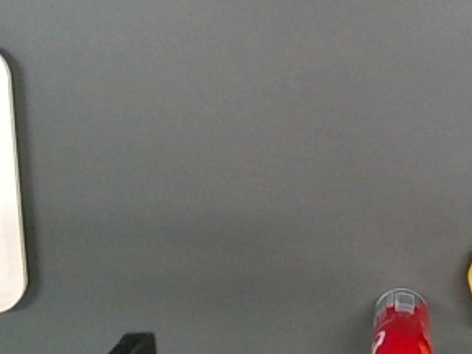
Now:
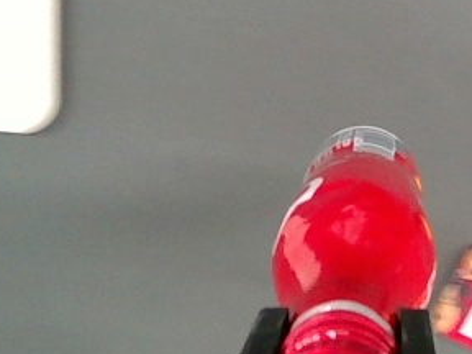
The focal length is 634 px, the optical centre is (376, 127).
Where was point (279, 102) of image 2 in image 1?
[223, 265]
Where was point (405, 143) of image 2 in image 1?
[341, 292]
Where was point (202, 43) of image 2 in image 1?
[150, 219]
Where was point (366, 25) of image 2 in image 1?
[293, 190]
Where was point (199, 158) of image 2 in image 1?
[157, 320]
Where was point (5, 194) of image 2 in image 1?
out of view
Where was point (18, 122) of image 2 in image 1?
out of view
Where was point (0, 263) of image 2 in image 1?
out of view
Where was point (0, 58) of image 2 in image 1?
out of view
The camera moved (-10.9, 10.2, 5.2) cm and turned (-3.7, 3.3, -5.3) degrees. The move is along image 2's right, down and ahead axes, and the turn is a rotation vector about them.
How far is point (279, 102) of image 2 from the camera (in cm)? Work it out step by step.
In image 1: (223, 265)
Lens distortion: small
Corrected for the turn = (223, 265) rotated by (3.7, -3.3, 5.3) degrees = (175, 208)
Parallax in y = 208 - 102 = 106 px
Pixels from centre = 208 - 127 = 81 px
Depth = (focal length * move down - pixels from centre * move ahead) / parallax = (634 * 10.2 - 81 * 5.2) / 106 = (6466.8 - 421.2) / 106 = 6045.6 / 106 = 57.0 cm
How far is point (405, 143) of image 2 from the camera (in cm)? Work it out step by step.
In image 1: (341, 292)
Lens distortion: small
Corrected for the turn = (341, 292) rotated by (3.7, -3.3, 5.3) degrees = (292, 244)
Parallax in x = 292 - 405 = -113 px
Pixels from centre = 292 - 376 = -84 px
Depth = (focal length * move right - pixels from centre * move ahead) / parallax = (634 * (-10.9) - (-84) * 5.2) / (-113) = (-6910.6 - (-436.8)) / (-113) = -6473.8 / (-113) = 57.3 cm
